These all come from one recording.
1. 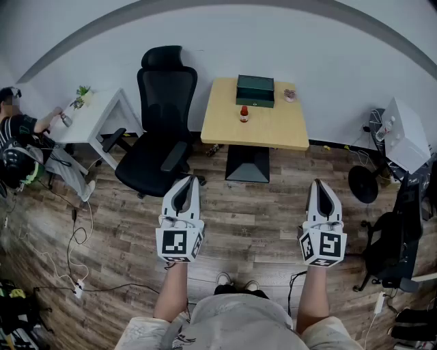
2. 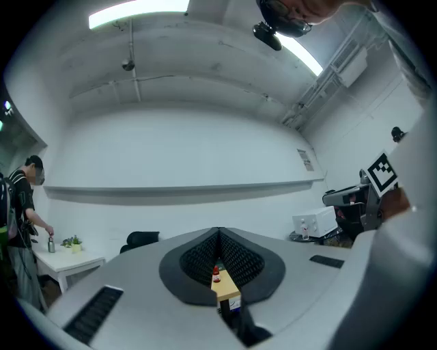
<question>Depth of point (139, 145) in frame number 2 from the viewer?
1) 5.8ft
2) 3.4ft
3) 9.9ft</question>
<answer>2</answer>
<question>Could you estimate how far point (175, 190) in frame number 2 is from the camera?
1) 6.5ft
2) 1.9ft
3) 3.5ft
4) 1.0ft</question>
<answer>3</answer>
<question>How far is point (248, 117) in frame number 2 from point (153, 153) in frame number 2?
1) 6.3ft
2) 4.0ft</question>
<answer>1</answer>
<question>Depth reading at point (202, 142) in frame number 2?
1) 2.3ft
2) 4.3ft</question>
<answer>2</answer>
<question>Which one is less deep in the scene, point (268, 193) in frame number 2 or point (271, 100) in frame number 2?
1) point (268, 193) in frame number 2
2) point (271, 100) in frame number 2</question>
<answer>1</answer>
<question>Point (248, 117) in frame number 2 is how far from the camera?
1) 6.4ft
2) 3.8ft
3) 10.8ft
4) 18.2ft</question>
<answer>1</answer>
